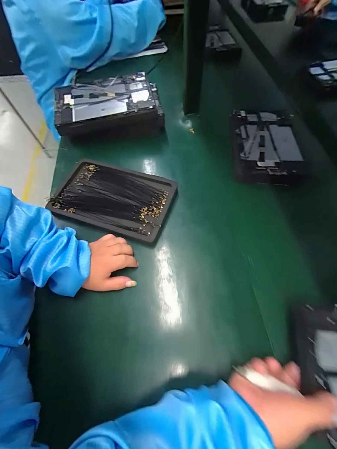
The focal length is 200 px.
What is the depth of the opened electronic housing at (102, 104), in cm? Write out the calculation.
Edges: (54, 109), (160, 100)
Real size ~ 27.9 cm
Size in the image = sqrt((160 - 54)**2 + (109 - 100)**2) = 106 px
Depth = focal length * real size / size in the image = 200 * 27.9 / 106 = 52.6 cm
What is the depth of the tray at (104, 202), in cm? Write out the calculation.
Edges: (49, 200), (160, 234)
Real size ~ 25.8 cm
Size in the image = sqrt((160 - 49)**2 + (234 - 200)**2) = 116 px
Depth = focal length * real size / size in the image = 200 * 25.8 / 116 = 44.5 cm
